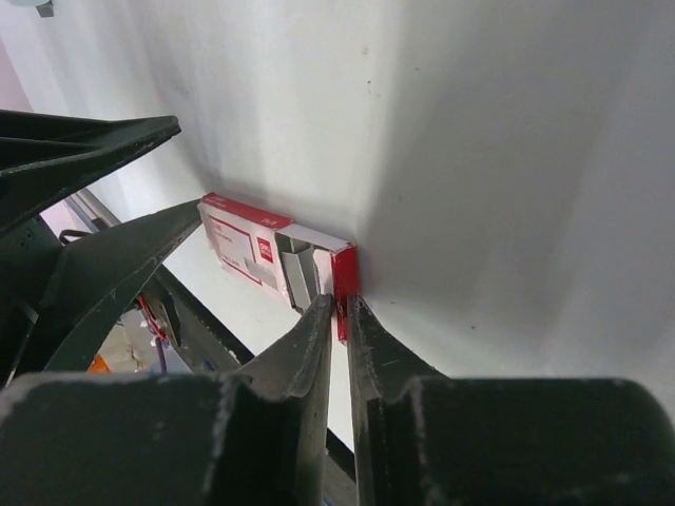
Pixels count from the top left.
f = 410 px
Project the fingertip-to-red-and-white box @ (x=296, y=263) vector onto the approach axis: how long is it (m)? 0.016
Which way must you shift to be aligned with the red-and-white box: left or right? left
